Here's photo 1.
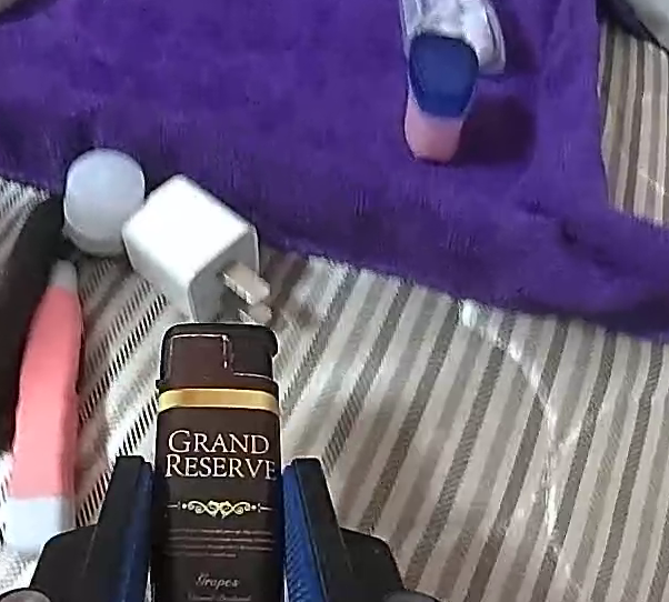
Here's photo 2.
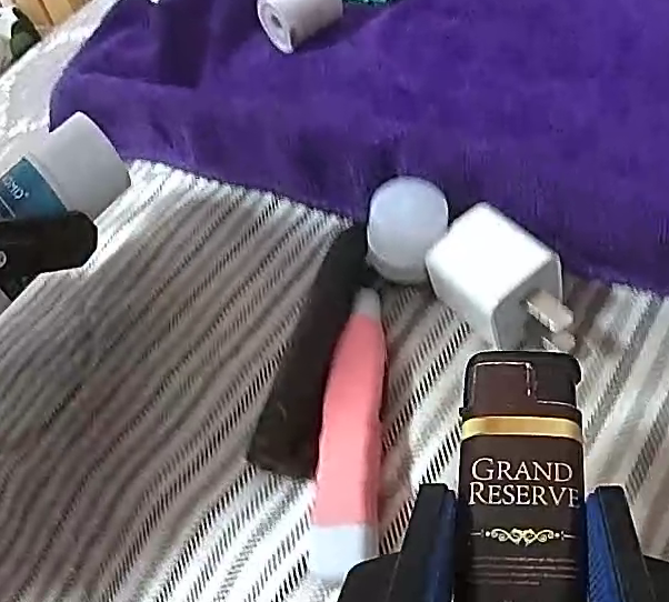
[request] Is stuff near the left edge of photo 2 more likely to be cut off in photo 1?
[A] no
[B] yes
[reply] [B] yes
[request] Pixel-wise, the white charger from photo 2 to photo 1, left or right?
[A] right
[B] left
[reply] [B] left
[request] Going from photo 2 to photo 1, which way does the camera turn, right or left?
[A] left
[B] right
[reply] [B] right
